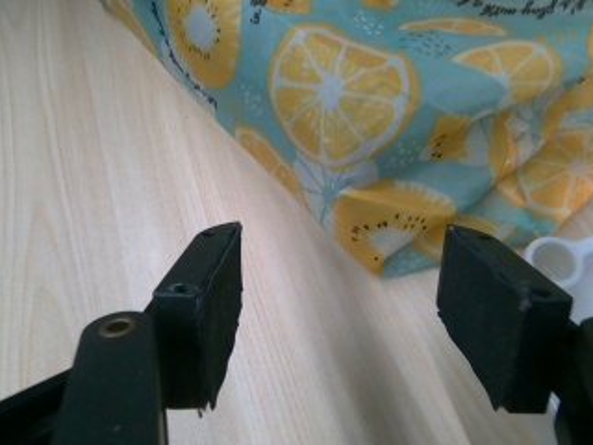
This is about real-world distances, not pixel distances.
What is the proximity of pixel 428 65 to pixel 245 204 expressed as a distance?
0.096 metres

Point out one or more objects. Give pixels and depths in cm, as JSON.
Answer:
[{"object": "bag", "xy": [345, 102], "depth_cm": 12.6}]

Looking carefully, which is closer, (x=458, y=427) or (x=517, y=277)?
(x=517, y=277)

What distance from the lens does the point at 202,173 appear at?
0.192m

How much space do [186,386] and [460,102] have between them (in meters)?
0.109

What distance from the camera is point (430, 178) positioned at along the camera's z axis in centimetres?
14.3

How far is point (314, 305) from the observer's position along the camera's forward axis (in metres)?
0.161

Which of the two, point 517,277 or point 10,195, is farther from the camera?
point 10,195

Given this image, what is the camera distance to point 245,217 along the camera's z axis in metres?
0.180

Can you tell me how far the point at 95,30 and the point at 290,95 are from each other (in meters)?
0.175

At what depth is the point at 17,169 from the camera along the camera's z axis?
20.6 centimetres

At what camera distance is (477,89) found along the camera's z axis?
0.405 feet

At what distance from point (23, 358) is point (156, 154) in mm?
105

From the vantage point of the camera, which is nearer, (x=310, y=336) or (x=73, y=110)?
(x=310, y=336)

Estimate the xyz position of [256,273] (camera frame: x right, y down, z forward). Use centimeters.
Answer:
(-1.7, 2.1, 16.9)

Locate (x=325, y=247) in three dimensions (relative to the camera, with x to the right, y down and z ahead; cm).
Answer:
(1.2, 1.0, 17.0)

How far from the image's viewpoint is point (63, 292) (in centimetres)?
17.6

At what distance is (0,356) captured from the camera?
16.8 cm
